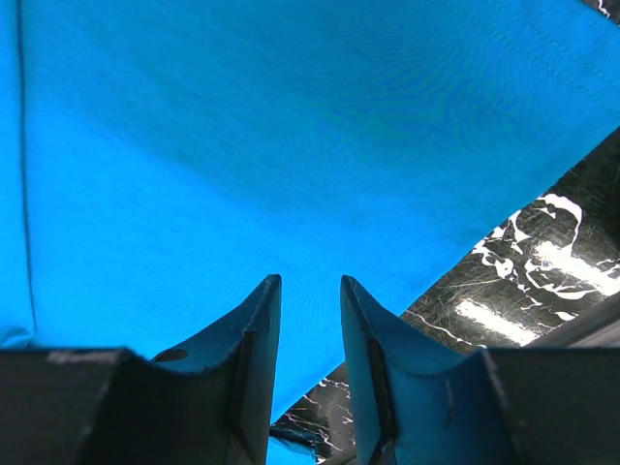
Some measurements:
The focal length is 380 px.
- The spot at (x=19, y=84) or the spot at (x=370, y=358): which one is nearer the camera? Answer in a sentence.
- The nearer one is the spot at (x=370, y=358).
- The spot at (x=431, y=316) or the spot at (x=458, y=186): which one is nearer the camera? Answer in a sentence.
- The nearer one is the spot at (x=458, y=186).
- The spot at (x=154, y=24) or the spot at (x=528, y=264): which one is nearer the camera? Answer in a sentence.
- The nearer one is the spot at (x=154, y=24).
